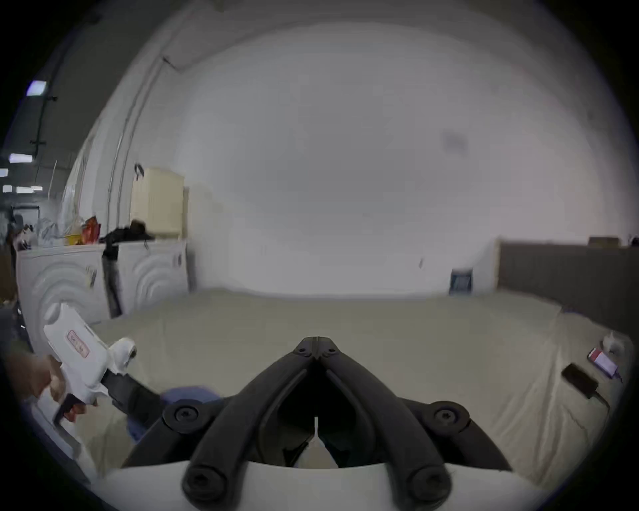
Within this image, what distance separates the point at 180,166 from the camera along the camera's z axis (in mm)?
1238

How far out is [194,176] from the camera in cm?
122.5

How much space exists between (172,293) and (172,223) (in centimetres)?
50.0

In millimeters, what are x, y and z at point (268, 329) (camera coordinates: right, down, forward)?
(-201, 285, 684)

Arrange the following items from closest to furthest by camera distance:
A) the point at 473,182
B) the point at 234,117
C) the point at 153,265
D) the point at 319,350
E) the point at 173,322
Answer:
the point at 319,350 → the point at 173,322 → the point at 153,265 → the point at 473,182 → the point at 234,117

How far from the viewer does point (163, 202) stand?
967 millimetres

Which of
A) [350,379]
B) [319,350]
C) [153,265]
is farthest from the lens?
[153,265]

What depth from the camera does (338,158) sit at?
1069mm

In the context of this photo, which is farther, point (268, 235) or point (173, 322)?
point (268, 235)

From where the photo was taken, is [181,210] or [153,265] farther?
[181,210]

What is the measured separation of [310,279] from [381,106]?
1.287 meters

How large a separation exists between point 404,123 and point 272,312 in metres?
1.428

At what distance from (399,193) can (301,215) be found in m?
0.612

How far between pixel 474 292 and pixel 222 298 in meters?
1.665

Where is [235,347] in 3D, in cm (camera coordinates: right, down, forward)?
(-26.7, 29.0, 51.7)

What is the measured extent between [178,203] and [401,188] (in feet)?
5.070

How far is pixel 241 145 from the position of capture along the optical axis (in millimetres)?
1160

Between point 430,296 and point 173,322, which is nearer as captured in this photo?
point 173,322

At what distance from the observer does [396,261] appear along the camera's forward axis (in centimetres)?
104.2

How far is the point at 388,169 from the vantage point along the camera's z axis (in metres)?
1.028

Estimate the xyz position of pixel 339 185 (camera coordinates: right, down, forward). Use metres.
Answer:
(0.117, -0.423, 1.077)

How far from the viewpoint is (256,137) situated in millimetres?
1140

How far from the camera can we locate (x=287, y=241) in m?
1.134
